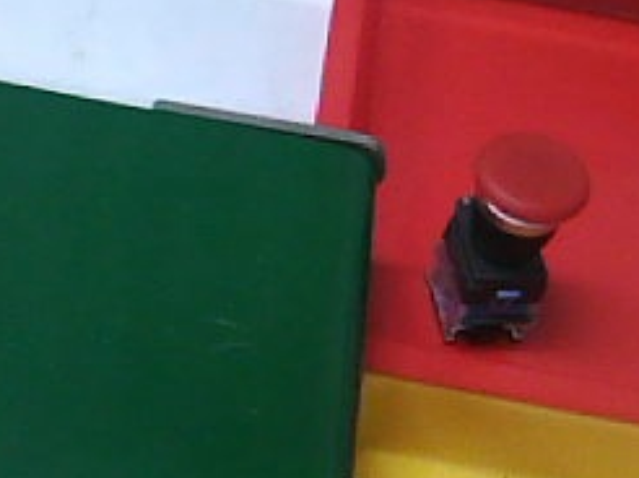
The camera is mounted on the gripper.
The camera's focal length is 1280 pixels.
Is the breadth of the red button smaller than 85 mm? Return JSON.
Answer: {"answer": true}
